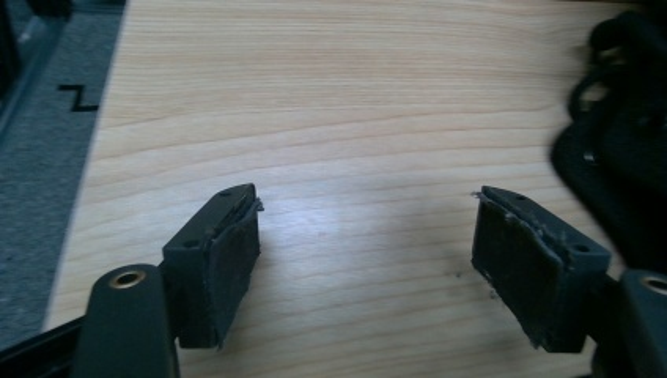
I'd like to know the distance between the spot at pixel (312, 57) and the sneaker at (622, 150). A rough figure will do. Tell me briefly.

Around 13cm, point to point.

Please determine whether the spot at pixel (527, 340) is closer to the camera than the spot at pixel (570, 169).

yep

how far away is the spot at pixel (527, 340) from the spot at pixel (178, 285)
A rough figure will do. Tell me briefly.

Somewhere around 10cm.

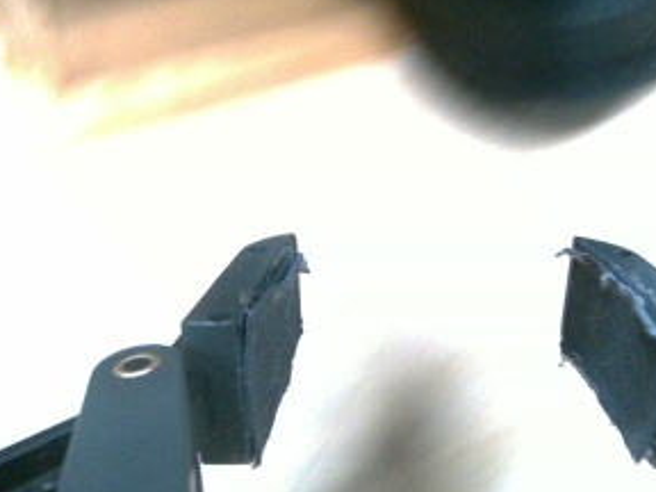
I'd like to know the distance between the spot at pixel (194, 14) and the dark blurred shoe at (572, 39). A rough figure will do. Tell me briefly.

Around 16cm, point to point.

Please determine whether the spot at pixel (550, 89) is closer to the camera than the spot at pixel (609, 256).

nope

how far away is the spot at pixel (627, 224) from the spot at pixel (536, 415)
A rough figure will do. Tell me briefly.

Somewhere around 7cm.

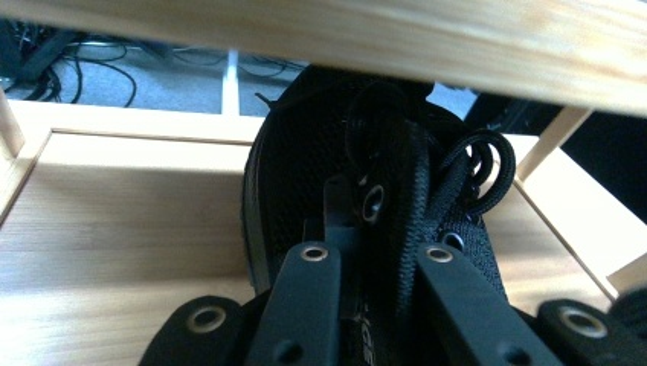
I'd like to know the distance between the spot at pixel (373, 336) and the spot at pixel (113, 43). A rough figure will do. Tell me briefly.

Around 196cm, point to point.

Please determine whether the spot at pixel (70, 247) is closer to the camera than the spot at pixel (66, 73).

yep

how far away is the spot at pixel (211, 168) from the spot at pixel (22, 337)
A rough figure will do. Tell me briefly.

Somewhere around 14cm.

